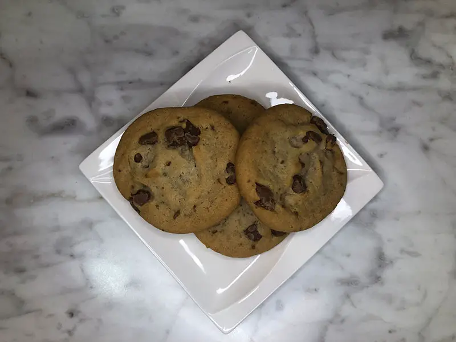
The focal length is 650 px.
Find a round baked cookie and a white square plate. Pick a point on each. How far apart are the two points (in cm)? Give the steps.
Round baked cookie: pixel (289, 169), depth ≈ 43.7 cm
White square plate: pixel (187, 252), depth ≈ 47.4 cm
Gap across the image ≈ 9.4 cm
Depth gap = 47.4 - 43.7 = 3.7 cm
Straight-line distance = √(gap across the image² + depth gap²) = √(9.4² + 3.7²) = 10.1 cm
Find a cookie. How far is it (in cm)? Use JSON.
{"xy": [179, 169], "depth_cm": 44.1}
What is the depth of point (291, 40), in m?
0.514
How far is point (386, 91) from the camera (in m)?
0.513
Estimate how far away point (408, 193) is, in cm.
50.7
